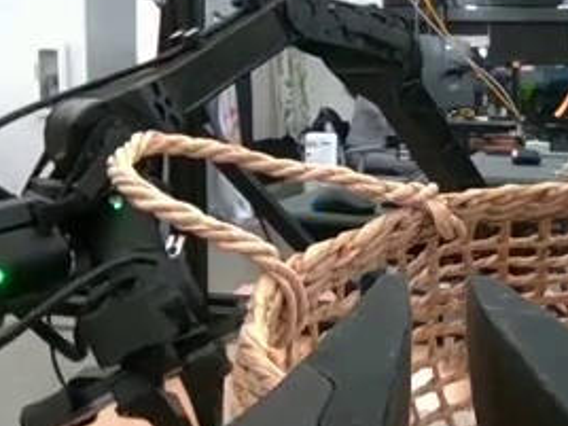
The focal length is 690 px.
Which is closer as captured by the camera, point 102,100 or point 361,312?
point 361,312

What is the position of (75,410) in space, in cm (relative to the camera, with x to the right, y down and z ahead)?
(-13.3, 12.7, 47.4)

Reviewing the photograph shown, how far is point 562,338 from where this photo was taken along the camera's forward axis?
78mm

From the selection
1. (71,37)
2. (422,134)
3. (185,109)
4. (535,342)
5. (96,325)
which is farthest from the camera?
(71,37)

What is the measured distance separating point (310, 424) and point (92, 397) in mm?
430

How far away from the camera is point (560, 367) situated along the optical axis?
0.233ft

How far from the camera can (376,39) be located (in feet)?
1.893

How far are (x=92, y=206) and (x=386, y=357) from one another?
1.358 ft

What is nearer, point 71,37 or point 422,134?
point 422,134

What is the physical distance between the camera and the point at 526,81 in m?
4.798

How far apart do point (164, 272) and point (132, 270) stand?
0.019 metres

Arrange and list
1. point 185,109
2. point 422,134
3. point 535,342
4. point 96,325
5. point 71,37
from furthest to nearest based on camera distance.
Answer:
point 71,37, point 422,134, point 185,109, point 96,325, point 535,342

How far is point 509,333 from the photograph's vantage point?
8.1cm

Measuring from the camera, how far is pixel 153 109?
19.13 inches

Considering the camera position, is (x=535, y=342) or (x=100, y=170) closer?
(x=535, y=342)

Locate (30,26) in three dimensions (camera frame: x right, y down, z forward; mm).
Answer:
(-1978, -1484, 5702)

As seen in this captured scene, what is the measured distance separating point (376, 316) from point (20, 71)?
6139 millimetres

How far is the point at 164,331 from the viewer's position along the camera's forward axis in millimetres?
436

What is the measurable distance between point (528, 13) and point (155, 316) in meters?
5.066

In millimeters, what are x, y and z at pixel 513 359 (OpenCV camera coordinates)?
(27, 17, 79)

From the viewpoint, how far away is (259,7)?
21.19 inches

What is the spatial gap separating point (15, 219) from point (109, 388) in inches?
4.75

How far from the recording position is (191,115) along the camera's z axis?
0.541 metres
